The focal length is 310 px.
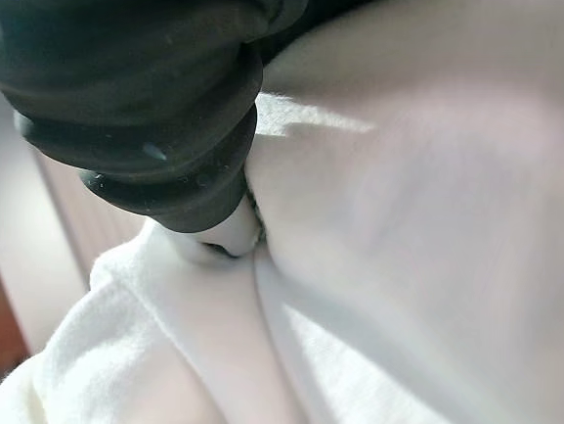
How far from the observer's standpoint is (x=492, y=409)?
0.080 m

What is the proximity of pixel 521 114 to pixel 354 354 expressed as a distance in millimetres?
64

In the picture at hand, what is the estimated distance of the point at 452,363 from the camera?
0.234ft

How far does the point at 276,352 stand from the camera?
78 millimetres

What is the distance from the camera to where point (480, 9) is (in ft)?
0.242

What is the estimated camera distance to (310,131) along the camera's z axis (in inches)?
2.93

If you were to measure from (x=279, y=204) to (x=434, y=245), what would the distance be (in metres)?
0.036

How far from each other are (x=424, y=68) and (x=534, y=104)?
0.094 feet

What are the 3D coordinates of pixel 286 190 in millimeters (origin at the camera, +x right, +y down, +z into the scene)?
(1, -5, 76)

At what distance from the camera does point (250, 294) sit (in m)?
0.085

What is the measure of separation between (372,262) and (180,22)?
59mm

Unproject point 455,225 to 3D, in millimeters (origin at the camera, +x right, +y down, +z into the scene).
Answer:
(37, 3, 67)

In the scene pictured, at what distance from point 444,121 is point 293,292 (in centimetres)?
5.4

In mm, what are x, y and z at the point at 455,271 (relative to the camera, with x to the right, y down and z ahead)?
(38, 13, 69)

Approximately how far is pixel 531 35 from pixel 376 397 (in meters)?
0.087

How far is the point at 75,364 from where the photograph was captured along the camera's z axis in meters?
0.081

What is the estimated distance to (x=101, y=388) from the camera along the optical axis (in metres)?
0.071

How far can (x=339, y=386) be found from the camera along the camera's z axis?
2.88 inches
